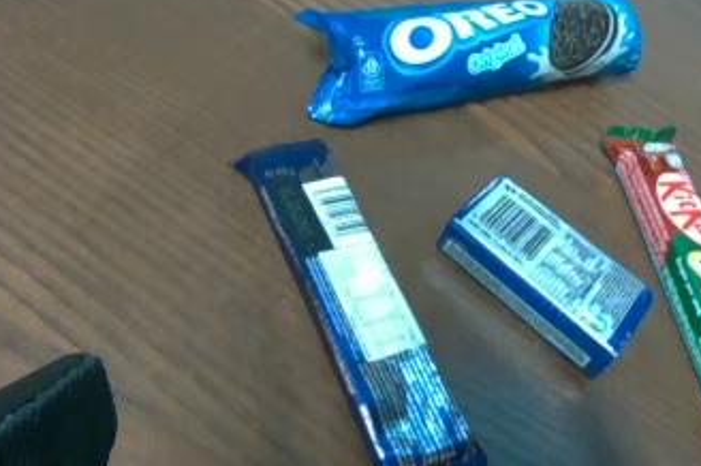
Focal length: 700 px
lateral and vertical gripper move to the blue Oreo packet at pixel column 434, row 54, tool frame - 0.4 centimeters right; 2.2 centimeters down.
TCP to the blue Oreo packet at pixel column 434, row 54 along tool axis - 21.6 centimeters.
